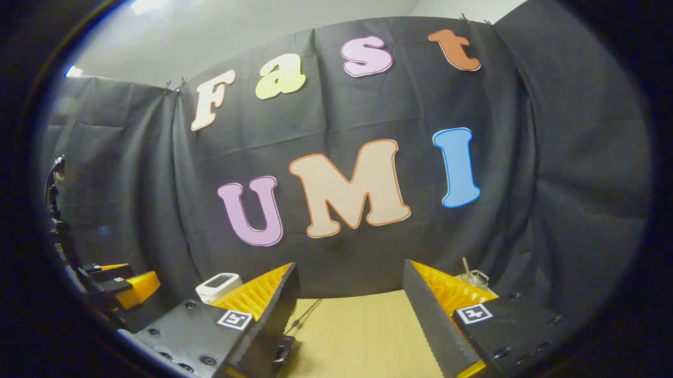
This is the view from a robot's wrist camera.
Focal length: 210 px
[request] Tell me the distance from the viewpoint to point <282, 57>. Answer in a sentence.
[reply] Point <282, 57> sits 66.2 cm from the camera.
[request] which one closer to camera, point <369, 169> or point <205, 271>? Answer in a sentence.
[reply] Between point <369, 169> and point <205, 271>, the one that comes first in depth is point <369, 169>.
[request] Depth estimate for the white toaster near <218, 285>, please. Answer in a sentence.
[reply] The depth at the white toaster near <218, 285> is 64.9 cm.
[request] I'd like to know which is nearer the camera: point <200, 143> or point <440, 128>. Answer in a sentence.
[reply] From the camera's viewpoint, the closer of point <200, 143> and point <440, 128> is point <440, 128>.
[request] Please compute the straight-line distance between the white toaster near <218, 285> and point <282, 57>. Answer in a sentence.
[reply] A straight line from the white toaster near <218, 285> to point <282, 57> would be 109.3 cm long.
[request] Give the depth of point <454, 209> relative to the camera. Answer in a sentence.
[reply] From where the picture was taken, point <454, 209> is about 65.8 cm away.
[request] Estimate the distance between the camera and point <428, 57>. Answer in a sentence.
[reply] The camera's distance to point <428, 57> comes out to 56.6 cm.
